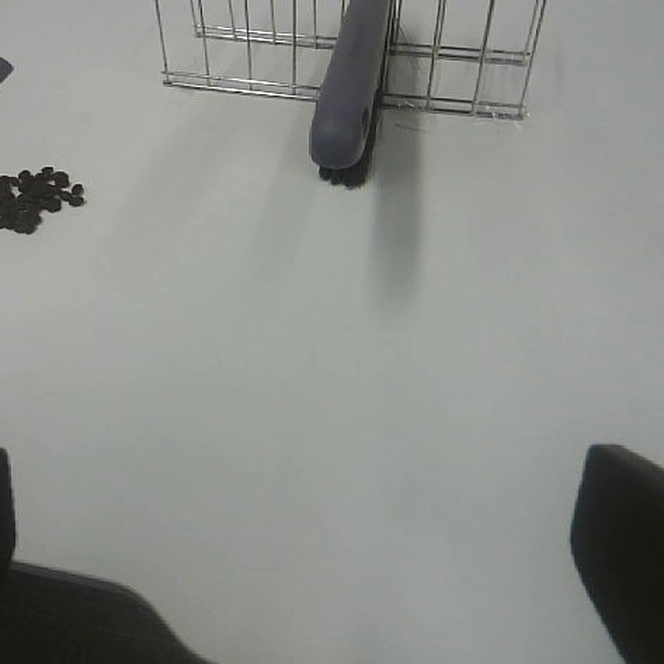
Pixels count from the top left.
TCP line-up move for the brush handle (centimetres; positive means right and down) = [2.9, -3.8]
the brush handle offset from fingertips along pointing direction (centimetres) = 25.2
